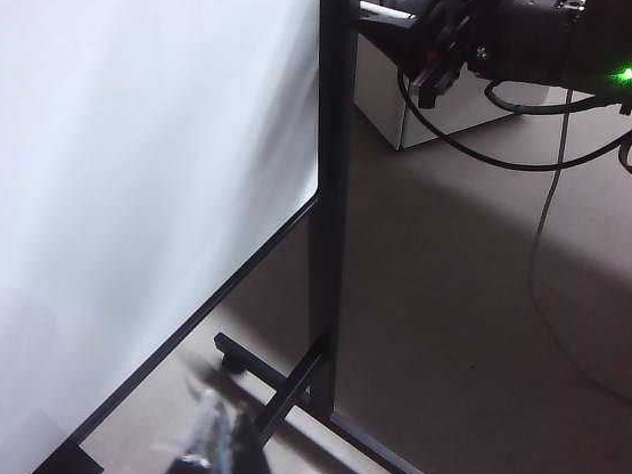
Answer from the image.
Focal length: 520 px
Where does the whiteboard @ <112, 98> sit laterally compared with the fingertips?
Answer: Left 8.2 cm
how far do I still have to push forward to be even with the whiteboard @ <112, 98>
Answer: Approximately 20.9 cm
